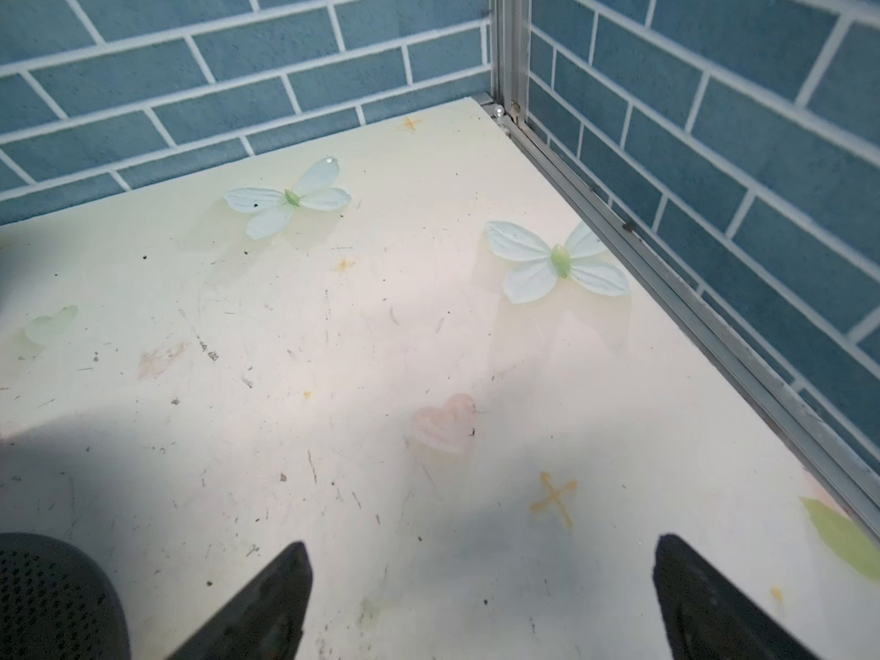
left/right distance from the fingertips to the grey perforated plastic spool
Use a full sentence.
The arm's lateral step to align the jaws with the grey perforated plastic spool is 20.7 cm left.
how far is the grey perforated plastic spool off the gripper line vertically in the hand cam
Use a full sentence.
Looking through the wrist camera, the vertical separation between the gripper's forward line and the grey perforated plastic spool is 7.9 cm down.
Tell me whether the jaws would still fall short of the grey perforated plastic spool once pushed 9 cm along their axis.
no
